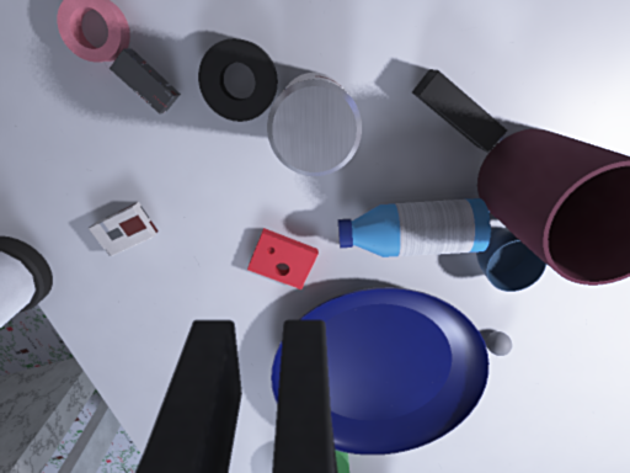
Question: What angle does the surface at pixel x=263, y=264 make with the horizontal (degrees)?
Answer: 0

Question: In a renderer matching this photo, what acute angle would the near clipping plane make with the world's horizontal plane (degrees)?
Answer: 25

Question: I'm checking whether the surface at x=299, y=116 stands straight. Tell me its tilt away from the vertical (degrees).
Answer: 90

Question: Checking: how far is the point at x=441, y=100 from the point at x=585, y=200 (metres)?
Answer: 0.18

